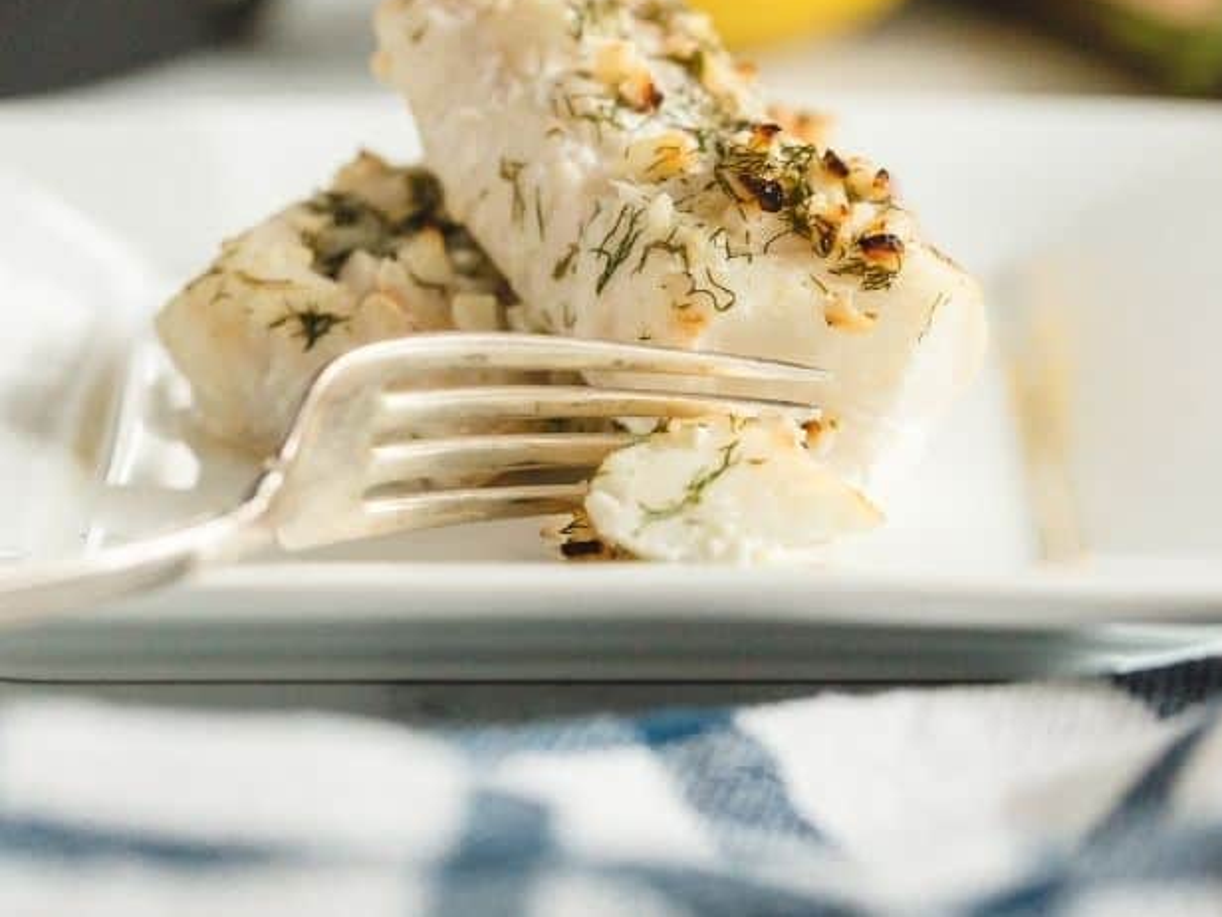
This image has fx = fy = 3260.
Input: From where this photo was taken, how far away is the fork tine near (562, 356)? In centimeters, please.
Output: around 35.5cm
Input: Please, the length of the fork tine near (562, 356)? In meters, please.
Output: around 0.052m
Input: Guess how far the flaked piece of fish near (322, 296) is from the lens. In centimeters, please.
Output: around 39.1cm
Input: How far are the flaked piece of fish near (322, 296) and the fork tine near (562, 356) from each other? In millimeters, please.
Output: around 48mm
